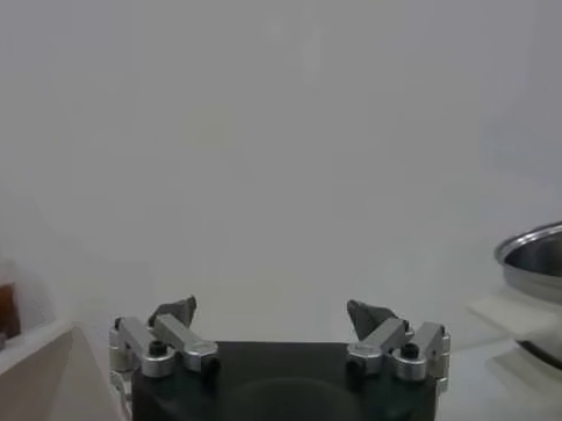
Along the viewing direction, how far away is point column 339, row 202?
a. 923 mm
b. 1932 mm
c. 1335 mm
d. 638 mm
d
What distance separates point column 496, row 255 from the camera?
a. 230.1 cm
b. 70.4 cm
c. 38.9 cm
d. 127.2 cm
c
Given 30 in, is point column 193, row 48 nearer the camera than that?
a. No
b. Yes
b
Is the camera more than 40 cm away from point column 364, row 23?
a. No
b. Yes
b
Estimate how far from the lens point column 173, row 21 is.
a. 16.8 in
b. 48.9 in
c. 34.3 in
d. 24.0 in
d
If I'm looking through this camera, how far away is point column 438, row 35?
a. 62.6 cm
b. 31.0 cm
a
